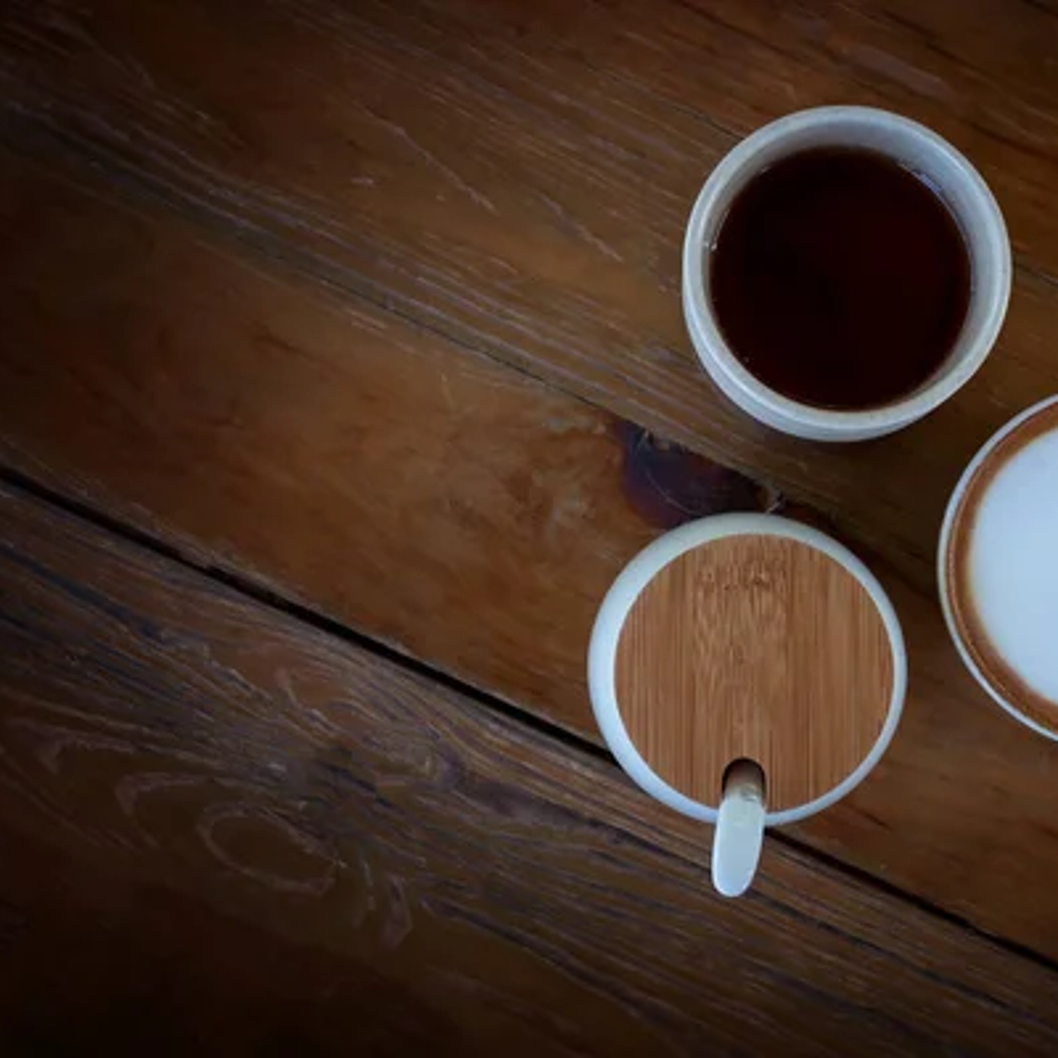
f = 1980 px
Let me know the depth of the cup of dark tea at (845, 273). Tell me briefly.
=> Close to 20.4 in.
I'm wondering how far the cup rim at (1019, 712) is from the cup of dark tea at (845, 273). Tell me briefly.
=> Looks like 4.8 in.
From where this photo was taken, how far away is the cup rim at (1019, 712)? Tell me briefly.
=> About 20.0 in.
